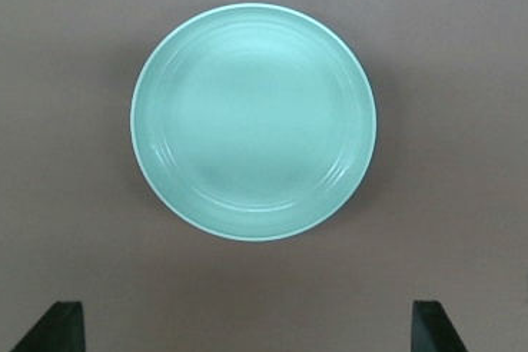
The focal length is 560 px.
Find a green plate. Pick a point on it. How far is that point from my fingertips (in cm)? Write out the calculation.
Where the fingertips would meet: at (250, 313), depth: about 16.4 cm
Green plate: at (253, 108), depth: about 46.7 cm
Forward = object depth - fingertip depth = 46.7 - 16.4 = 30.3 cm
Right of the fingertips: about -1.6 cm
Down from the fingertips: about -5.9 cm
Straight-line distance = sqrt(forward^2 + right^2 + down^2) = sqrt(30.3^2 + (-1.6)^2 + (-5.9)^2) = 30.9 cm
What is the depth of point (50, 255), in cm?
49.9
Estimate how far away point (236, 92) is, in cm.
46.4
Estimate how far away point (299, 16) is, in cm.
43.0
